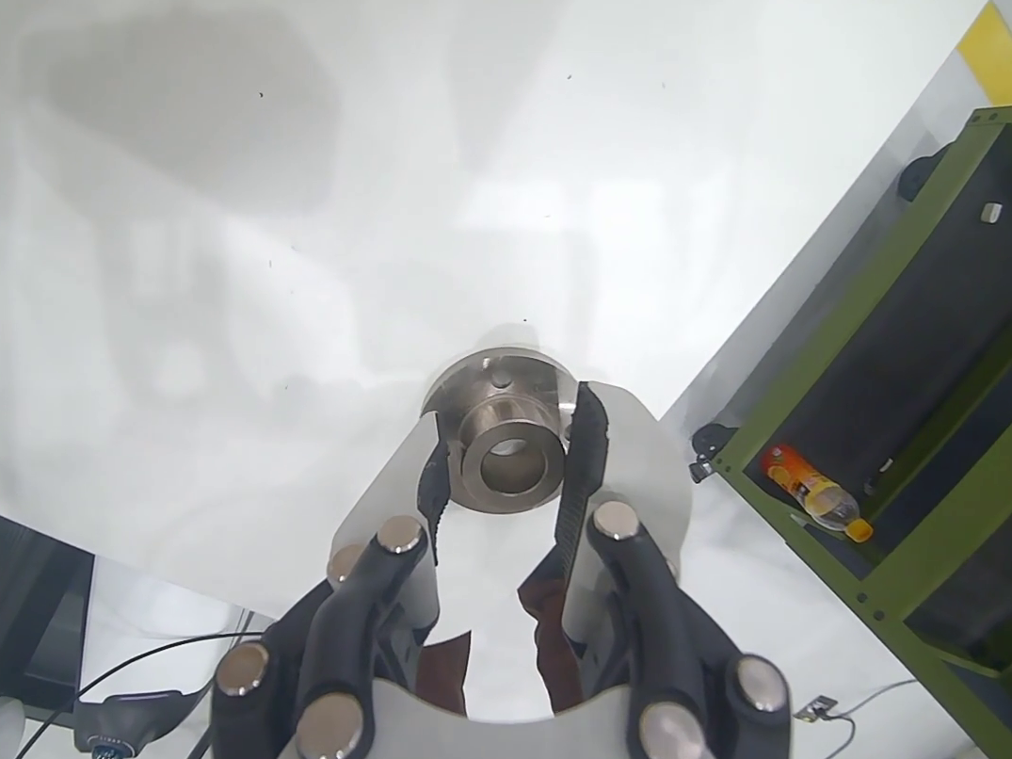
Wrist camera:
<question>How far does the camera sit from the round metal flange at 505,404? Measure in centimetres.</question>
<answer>12.4 cm</answer>
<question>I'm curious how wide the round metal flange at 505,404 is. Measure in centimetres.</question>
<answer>3.6 cm</answer>
